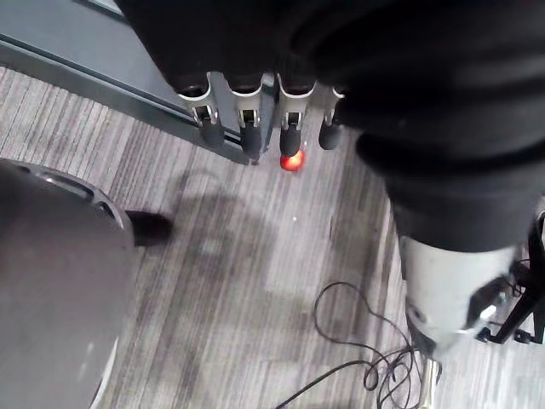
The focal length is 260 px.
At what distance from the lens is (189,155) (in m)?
0.576

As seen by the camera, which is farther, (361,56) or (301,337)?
(301,337)

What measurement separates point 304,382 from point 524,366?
104.7 cm

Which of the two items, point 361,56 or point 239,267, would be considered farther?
point 239,267

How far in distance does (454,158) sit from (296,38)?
48 mm

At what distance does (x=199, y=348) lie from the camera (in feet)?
1.857

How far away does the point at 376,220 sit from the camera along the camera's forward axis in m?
0.784

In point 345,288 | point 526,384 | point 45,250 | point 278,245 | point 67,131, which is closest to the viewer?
point 45,250

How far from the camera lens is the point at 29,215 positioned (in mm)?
166

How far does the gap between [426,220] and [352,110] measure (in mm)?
41

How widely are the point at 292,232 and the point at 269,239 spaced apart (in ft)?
0.218

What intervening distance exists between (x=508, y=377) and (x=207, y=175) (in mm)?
1354

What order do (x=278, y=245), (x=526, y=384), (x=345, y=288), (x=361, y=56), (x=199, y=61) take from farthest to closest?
(x=526, y=384), (x=345, y=288), (x=278, y=245), (x=199, y=61), (x=361, y=56)

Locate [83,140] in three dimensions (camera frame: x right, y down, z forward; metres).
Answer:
(-0.376, -0.137, 0.497)

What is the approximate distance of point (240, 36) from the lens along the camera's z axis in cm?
6.9

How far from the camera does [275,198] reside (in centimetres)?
65.8

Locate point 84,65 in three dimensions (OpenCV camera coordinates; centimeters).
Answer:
(-30.0, -22.4, 39.6)

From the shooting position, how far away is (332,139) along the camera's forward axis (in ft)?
0.511

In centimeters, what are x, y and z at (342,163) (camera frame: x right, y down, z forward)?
(17.9, -13.9, 74.3)

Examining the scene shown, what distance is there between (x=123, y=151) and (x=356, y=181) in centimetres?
58.8

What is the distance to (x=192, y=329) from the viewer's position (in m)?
0.563

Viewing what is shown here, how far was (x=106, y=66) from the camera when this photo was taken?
0.408 m
